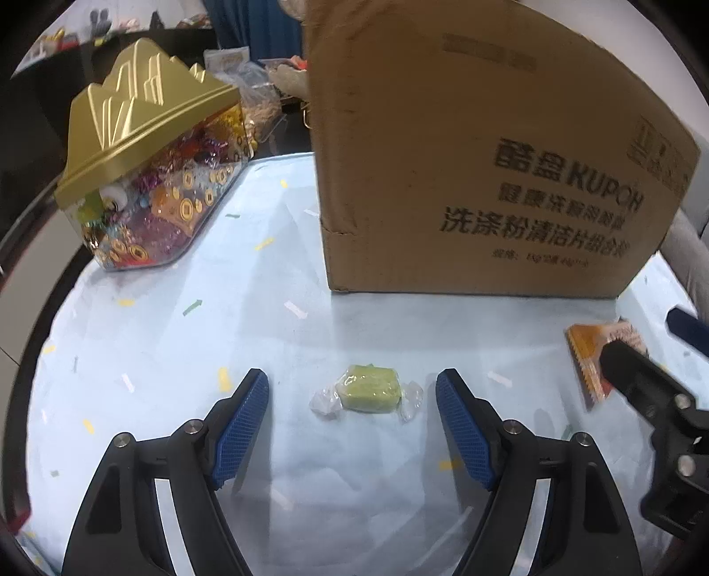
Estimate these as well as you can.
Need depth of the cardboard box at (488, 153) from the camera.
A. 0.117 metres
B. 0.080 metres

B.

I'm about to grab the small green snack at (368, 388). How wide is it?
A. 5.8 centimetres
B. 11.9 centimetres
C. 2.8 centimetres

C.

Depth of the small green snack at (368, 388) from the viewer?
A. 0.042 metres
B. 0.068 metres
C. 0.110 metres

C.

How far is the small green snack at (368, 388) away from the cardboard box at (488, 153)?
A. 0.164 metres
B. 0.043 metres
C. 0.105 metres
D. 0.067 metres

C.

